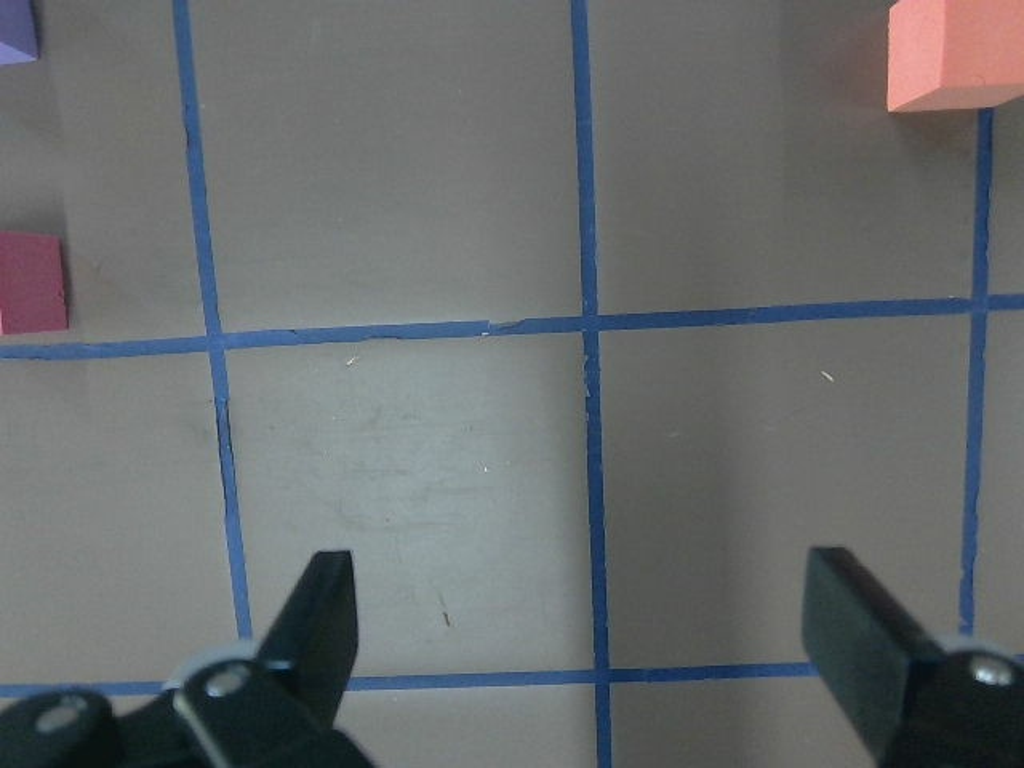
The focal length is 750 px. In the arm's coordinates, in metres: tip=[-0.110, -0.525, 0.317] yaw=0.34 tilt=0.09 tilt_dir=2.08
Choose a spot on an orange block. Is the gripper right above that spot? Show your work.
Orange block: at (954, 48)
Where the gripper would land: (563, 383)
Error right in the picture ≈ 0.204 m
Error up in the picture ≈ 0.180 m
Picture right, in the arm's axes = (cos(yaw), sin(yaw)) = (cos(0.34), sin(0.34)) = (0.943, 0.333)
Picture up, in the arm's axes = (-sin(yaw), cos(yaw)) = (-0.333, 0.943)
Move = error right * picture right + error up * picture up = 0.204 * (0.943, 0.333) + 0.180 * (-0.333, 0.943) = (0.132, 0.238) m
Target = tip + move = (-0.110, -0.525) + (0.132, 0.238) = (0.022, -0.287) m
Length of the move = sqrt(0.132^2 + 0.238^2) = 0.272 m
Lined up (within 0.02 m)? 0.272 >= 0.02, so no
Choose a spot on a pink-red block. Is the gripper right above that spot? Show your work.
Pink-red block: at (34, 308)
Where the gripper would land: (563, 383)
Error right in the picture ≈ -0.320 m
Error up in the picture ≈ 0.054 m
Picture right, in the arm's axes = (cos(yaw), sin(yaw)) = (cos(0.34), sin(0.34)) = (0.943, 0.333)
Picture up, in the arm's axes = (-sin(yaw), cos(yaw)) = (-0.333, 0.943)
Move = error right * picture right + error up * picture up = -0.320 * (0.943, 0.333) + 0.054 * (-0.333, 0.943) = (-0.320, -0.056) m
Target = tip + move = (-0.110, -0.525) + (-0.320, -0.056) = (-0.430, -0.581) m
Length of the move = sqrt((-0.320)^2 + (-0.056)^2) = 0.325 m
Lined up (within 0.02 m)? 0.325 >= 0.02, so no
